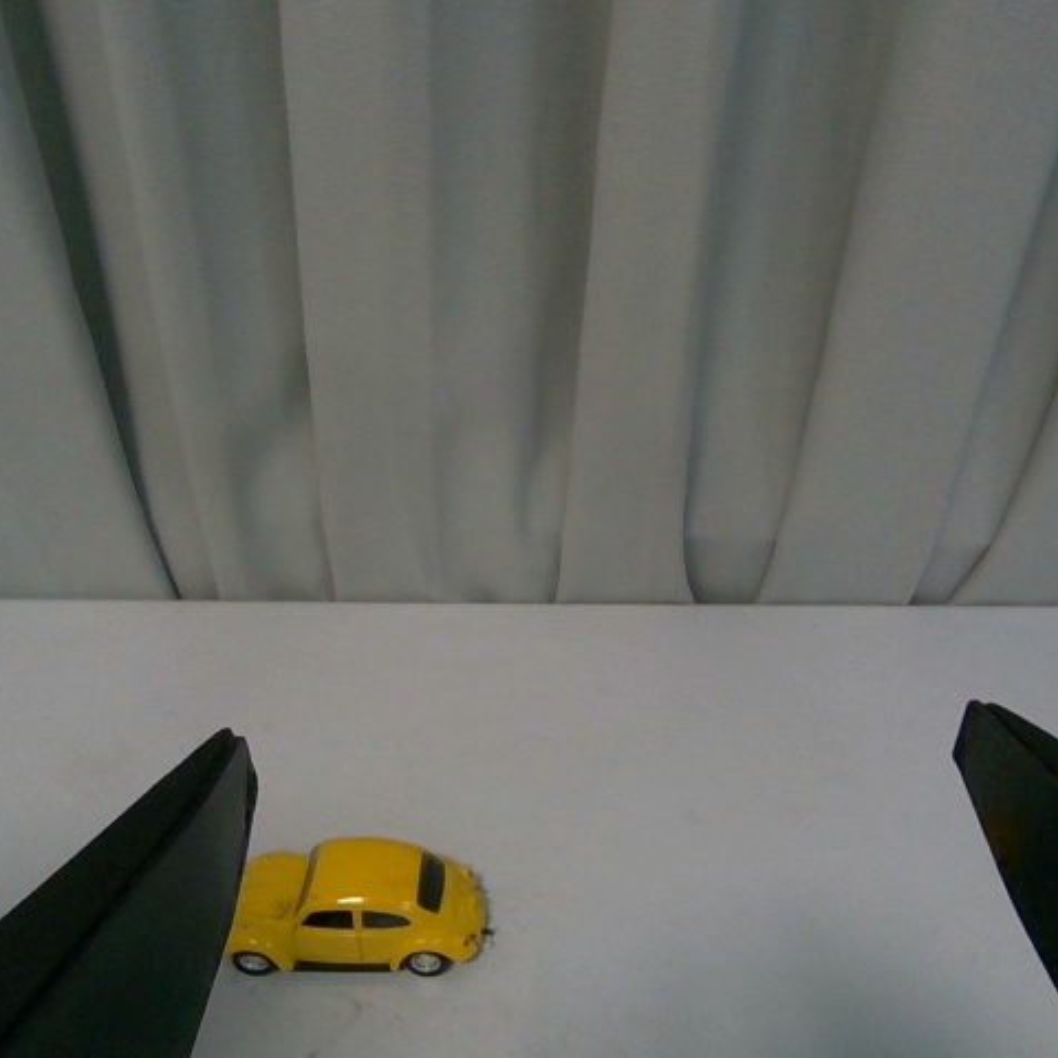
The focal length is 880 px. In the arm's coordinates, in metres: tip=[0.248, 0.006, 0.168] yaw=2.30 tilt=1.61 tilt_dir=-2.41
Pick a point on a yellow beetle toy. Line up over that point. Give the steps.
Yellow beetle toy: pixel (358, 909)
Spot straight below the gripper: below the picture
Gap right in the picture ≈ -0.065 m
Gap up in the picture ≈ 0.152 m
Picture right, in the arm's axes = (cos(yaw), sin(yaw)) = (cos(2.30), sin(2.30)) = (-0.666, 0.746)
Picture up, in the arm's axes = (-sin(yaw), cos(yaw)) = (-0.746, -0.666)
Move = gap right · picture right + gap up · picture up = -0.065 · (-0.666, 0.746) + 0.152 · (-0.746, -0.666) = (-0.070, -0.150) m
Target = tip + move = (0.248, 0.006) + (-0.070, -0.150) = (0.178, -0.144) m
Distance to move = √((-0.070)² + (-0.150)²) = 0.166 m
Lined up to begin with (within 0.02 m)? 0.166 ≥ 0.02, so no
